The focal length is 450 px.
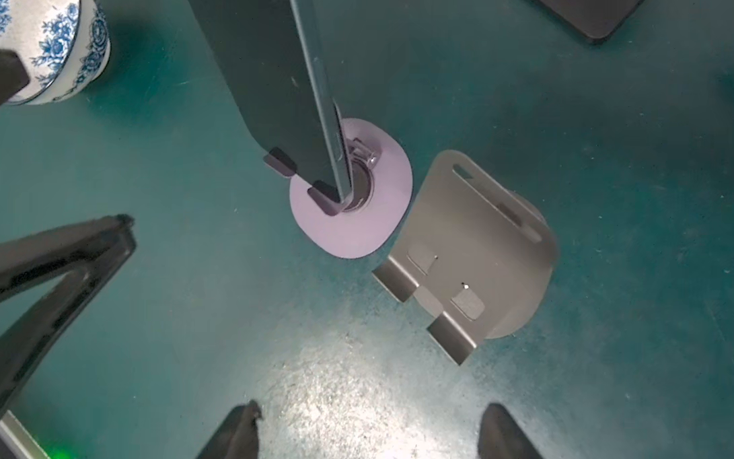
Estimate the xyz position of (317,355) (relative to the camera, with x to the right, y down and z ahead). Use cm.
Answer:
(-3.2, 7.4, 30.5)

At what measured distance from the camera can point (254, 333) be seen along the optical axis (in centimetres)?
32.2

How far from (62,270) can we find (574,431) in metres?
0.25

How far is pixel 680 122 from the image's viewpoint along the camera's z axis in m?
0.24

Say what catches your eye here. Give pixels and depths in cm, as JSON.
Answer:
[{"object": "blue-and-white bowl", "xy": [40, 19], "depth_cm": 38.2}, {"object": "bare grey stand", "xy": [473, 252], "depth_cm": 19.1}]

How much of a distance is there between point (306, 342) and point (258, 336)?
0.04 meters

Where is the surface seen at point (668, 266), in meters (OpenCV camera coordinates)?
(0.157, 0.017, 0.241)

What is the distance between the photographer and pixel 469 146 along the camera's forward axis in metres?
0.28

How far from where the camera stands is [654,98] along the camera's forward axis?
24.4cm

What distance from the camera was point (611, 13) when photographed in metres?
0.25

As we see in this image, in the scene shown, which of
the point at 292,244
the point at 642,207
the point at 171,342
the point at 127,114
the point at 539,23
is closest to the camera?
the point at 642,207

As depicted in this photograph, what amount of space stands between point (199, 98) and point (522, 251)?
28.0 cm

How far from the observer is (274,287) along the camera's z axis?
12.53 inches

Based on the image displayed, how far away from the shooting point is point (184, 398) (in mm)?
339

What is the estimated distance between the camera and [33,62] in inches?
15.17

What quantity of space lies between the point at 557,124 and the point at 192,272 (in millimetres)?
269

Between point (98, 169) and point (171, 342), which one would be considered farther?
point (98, 169)

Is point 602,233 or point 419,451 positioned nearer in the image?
point 602,233
